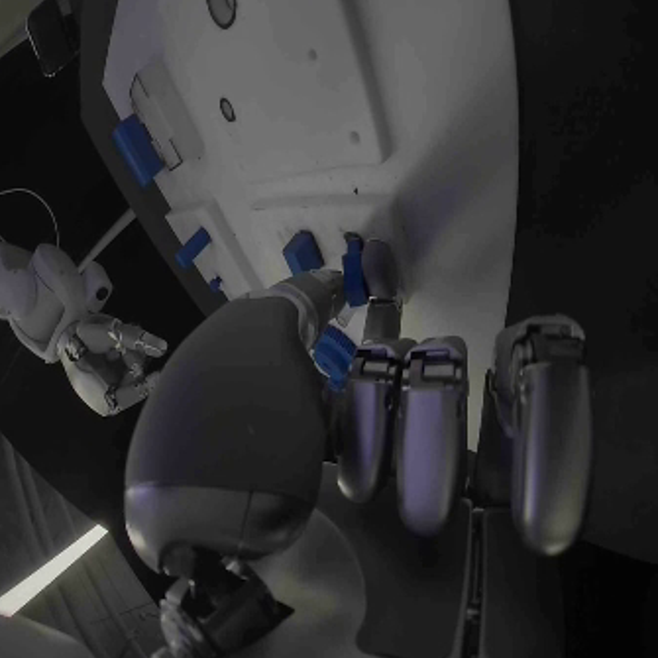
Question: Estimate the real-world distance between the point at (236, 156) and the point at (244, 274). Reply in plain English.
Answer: Approximately 13.0 cm.

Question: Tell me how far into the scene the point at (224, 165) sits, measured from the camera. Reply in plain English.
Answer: 18.0 cm, roughly.

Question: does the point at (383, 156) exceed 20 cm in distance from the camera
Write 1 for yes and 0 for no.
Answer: 0

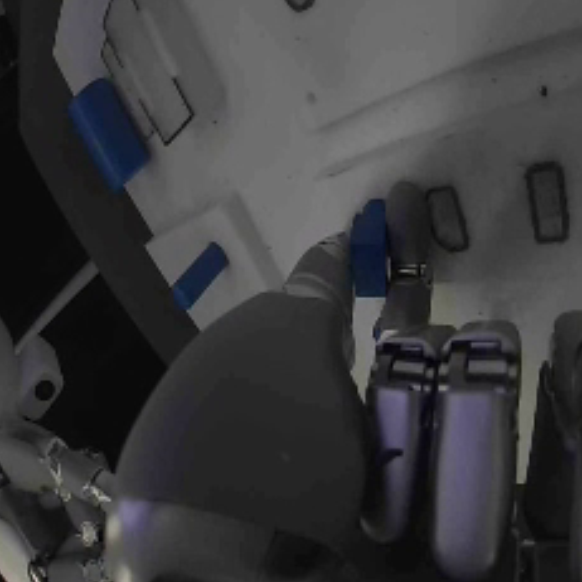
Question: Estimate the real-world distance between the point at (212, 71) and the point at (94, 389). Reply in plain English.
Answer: Approximately 150.2 cm.

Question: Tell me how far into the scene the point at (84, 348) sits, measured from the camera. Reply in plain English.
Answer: 134.3 cm, roughly.

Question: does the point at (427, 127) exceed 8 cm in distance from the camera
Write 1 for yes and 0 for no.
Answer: 1

